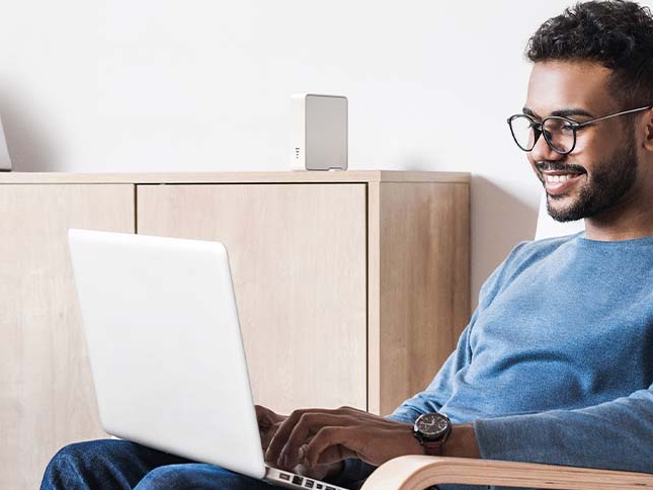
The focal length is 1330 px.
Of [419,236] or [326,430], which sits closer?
[326,430]

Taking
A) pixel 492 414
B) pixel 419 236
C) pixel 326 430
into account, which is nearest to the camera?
pixel 326 430

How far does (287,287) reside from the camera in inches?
91.5

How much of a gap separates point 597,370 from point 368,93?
3.69 feet

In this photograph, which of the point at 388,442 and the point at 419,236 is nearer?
the point at 388,442

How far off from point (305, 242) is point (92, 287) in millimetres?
724

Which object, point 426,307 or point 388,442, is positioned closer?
point 388,442

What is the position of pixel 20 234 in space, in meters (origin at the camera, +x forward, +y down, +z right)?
(2.53, -0.02, -0.59)

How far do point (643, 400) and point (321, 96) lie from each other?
1.10 m

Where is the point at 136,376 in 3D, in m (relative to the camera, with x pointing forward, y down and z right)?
(1.59, 0.16, -0.23)

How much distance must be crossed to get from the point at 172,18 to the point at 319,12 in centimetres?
33

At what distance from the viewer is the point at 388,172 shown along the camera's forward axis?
7.40ft

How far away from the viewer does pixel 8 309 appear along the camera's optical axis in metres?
2.55

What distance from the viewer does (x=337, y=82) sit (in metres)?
2.68

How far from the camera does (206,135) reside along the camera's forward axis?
9.14ft

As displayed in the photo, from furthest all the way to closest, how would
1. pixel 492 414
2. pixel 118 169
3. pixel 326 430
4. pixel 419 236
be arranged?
pixel 118 169
pixel 419 236
pixel 492 414
pixel 326 430

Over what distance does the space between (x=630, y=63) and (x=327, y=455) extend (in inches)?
26.0

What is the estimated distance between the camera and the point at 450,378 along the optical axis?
6.26 feet

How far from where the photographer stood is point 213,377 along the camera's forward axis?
1.47 m

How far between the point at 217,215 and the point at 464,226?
50cm

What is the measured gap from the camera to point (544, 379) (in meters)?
1.70

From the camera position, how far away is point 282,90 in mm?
2723

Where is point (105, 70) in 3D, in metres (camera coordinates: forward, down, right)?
(2.87, -0.38, -0.48)
